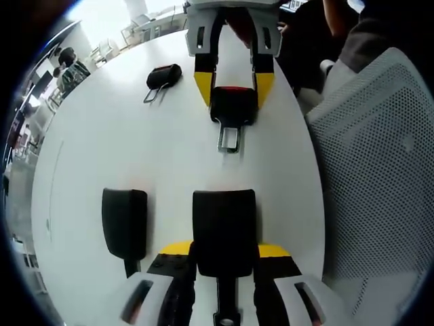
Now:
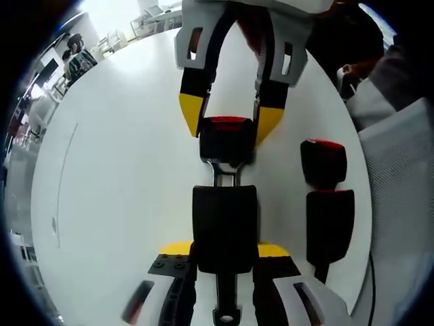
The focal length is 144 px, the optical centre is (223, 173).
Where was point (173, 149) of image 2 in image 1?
[111, 153]
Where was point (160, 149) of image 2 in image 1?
[104, 155]
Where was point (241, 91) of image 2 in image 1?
[167, 95]
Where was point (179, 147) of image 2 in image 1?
[114, 152]
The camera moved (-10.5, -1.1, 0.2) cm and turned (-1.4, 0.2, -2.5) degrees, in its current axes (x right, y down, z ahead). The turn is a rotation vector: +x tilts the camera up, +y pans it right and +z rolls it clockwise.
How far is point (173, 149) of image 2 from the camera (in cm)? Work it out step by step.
Match in image 1: (111, 153)
Lens distortion: too large to triangulate
Depth ≈ 15.9 cm
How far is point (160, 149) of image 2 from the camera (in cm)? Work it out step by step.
Match in image 1: (104, 155)
Lens distortion: too large to triangulate
Depth ≈ 15.9 cm
